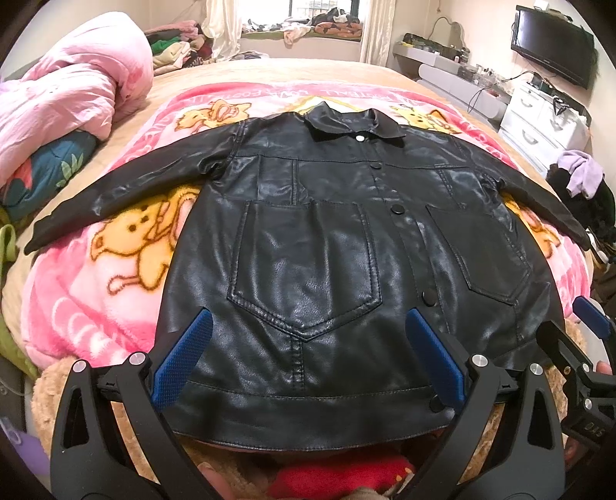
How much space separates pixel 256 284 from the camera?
0.189m

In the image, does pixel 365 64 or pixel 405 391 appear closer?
pixel 405 391

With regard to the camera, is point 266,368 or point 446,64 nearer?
point 266,368

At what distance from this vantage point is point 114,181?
0.930ft

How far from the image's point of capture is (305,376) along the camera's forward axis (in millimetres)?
152

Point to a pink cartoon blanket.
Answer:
[96, 292]

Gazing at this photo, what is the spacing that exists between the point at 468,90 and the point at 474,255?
1890mm

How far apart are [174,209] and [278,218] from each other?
0.140m

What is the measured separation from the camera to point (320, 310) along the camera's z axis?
0.594 ft

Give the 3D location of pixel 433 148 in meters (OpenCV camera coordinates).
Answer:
(0.245, -0.188, 0.386)

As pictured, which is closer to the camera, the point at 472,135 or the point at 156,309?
the point at 156,309

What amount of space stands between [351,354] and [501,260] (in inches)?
8.68

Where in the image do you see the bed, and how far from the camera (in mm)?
[269,71], 929 mm

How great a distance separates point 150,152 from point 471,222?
20.98 inches

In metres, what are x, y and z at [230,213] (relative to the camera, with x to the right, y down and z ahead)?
(-0.081, -0.034, 0.241)

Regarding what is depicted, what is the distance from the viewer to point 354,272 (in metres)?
0.204

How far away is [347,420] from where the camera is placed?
5.19 inches

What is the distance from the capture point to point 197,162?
284mm

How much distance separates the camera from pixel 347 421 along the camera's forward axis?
13.2cm
